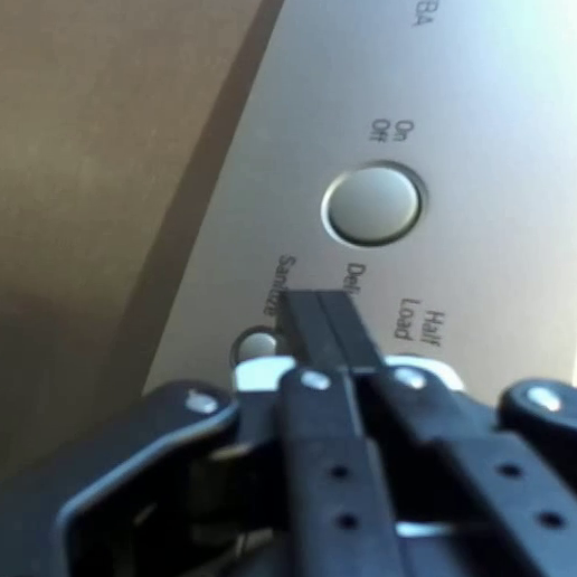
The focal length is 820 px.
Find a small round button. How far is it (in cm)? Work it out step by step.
Pixel: (371, 202)
Edges: (325, 205), (419, 205)
Span in pixels = 419 - 325 = 94 px
True span ~ 2.3 cm
Depth = focal length * true span / span in pixels = 820 * 2.3 / 94 = 20.1 cm
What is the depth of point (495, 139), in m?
0.189
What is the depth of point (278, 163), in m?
0.218
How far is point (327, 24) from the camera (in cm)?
23.1
